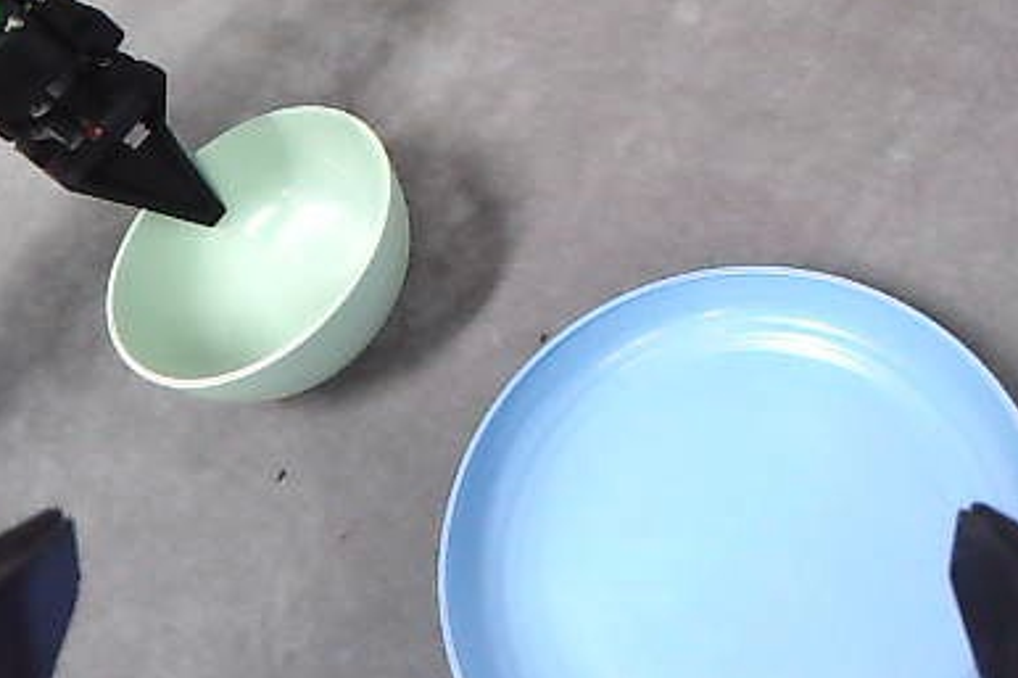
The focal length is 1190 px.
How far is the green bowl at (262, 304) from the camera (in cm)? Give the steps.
Physical span ≈ 13.0 cm
Edge pixels: (159, 382), (379, 143)
Apparent span = √((379 − 159)² + (382 − 143)²) = 325 px
Depth = focal length × physical span ÷ apparent span = 1190 × 13.0 ÷ 325 = 47.6 cm
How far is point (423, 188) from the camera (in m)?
0.54
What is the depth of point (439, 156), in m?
0.54
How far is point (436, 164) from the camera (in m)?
0.54
